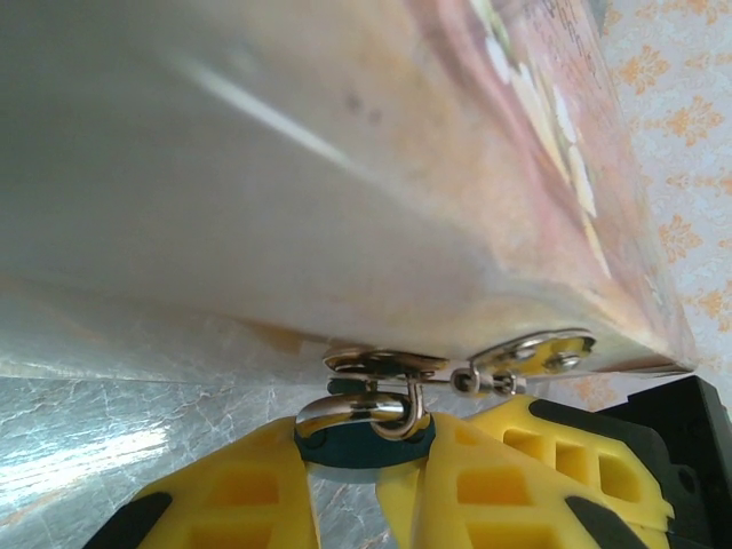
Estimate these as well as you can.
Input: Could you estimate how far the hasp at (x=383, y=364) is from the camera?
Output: 0.08 metres.
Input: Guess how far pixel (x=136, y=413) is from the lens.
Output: 0.17 metres.
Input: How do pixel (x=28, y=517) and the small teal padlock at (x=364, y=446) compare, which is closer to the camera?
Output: The small teal padlock at (x=364, y=446).
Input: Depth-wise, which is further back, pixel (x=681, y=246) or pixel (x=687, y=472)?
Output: Pixel (x=681, y=246).
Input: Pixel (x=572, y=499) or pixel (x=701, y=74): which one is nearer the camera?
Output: Pixel (x=572, y=499).
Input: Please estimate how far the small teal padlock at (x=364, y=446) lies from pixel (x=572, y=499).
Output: 0.03 metres.
